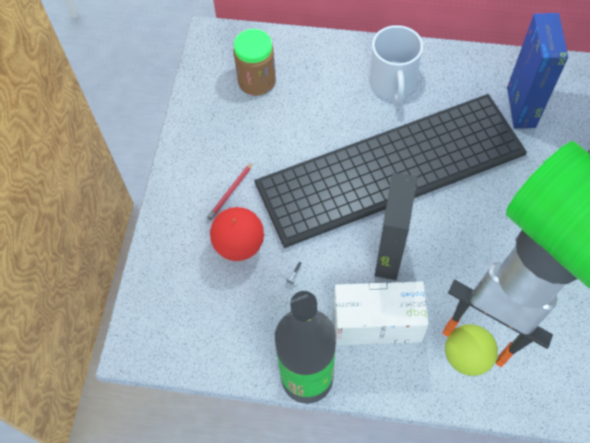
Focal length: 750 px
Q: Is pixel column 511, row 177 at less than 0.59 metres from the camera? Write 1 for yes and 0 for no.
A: 0
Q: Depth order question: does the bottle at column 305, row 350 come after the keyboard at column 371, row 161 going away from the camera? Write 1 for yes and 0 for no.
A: 0
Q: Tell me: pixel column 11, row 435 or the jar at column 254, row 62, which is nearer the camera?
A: The jar at column 254, row 62.
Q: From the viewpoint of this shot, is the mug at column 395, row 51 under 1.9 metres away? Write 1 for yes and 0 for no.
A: 1
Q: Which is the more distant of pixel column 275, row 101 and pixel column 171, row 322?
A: Pixel column 275, row 101.
